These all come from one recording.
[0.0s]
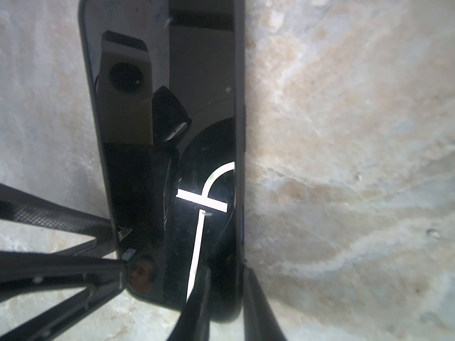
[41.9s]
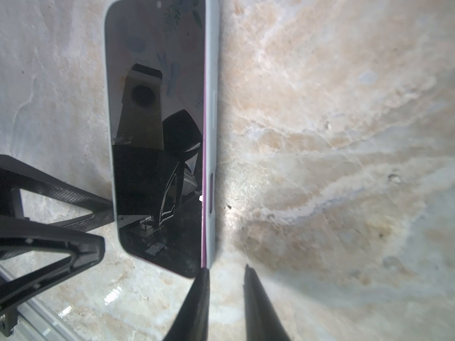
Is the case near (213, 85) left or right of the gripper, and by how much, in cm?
Roughly 0.6cm to the left.
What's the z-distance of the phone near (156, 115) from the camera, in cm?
Maybe 11.2cm.
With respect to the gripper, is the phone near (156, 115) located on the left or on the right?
The phone near (156, 115)? left.
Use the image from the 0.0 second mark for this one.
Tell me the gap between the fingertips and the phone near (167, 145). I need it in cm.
The phone near (167, 145) is 6.7cm away.
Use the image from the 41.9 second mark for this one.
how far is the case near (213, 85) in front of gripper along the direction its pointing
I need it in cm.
4.6cm more.
